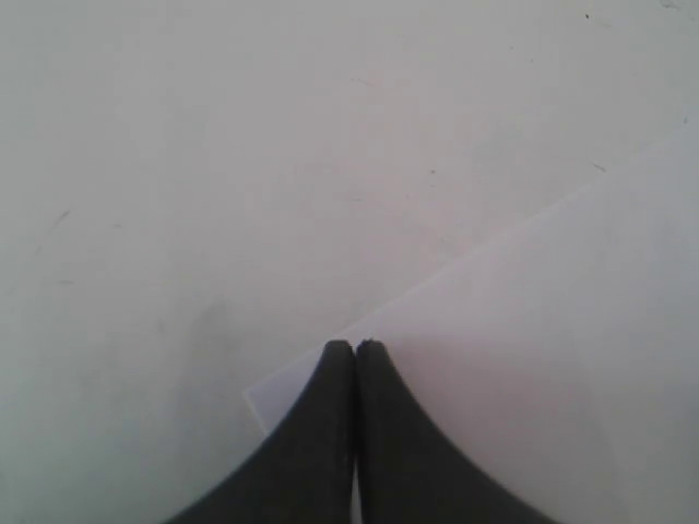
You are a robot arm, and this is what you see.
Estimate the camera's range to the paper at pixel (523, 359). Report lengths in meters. Looks like 0.161 meters.
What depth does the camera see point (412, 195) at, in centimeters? Roughly 16.8 centimeters.
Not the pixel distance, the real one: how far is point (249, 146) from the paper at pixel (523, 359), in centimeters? Straight line: 10.1 centimeters.
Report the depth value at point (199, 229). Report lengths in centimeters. Roughly 13.1 centimeters from the viewpoint.
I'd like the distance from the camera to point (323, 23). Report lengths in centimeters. About 18.2 centimeters from the camera.
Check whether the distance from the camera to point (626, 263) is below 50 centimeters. Yes
